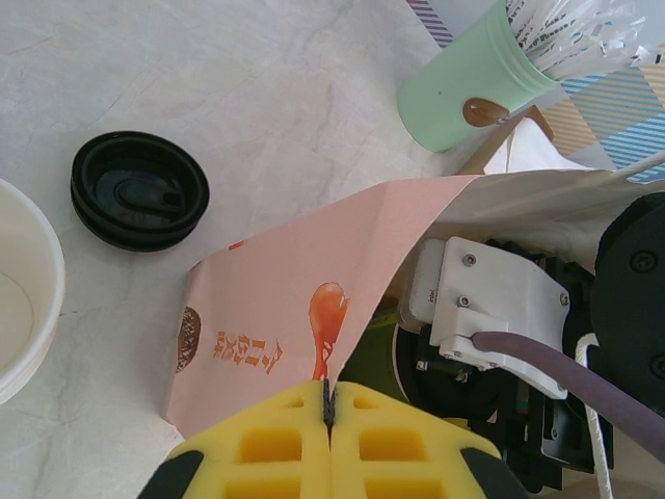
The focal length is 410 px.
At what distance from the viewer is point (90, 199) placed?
0.26m

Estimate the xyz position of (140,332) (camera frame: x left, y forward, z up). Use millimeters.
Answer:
(133, 291, -58)

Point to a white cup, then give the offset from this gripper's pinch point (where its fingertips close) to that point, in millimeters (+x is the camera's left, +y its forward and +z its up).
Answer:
(21, 292), offset (166, 126, 13)

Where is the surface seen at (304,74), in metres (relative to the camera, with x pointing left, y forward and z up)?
(0.024, 0.441, 0.191)

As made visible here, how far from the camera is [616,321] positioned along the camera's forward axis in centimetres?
11.2

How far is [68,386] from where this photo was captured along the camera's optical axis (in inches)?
10.25

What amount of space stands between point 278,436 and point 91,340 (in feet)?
0.83

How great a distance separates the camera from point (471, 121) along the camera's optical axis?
0.46 m

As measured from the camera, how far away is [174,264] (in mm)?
316

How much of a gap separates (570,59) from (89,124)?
1.368ft

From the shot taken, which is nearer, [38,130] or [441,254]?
[441,254]

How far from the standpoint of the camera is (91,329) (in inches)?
10.87

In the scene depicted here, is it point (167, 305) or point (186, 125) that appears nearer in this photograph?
point (167, 305)

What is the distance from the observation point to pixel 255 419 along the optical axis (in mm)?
73

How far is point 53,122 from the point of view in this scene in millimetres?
296

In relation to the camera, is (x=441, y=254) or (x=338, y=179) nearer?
(x=441, y=254)

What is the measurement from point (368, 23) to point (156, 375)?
481mm

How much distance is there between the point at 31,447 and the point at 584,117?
2.495ft
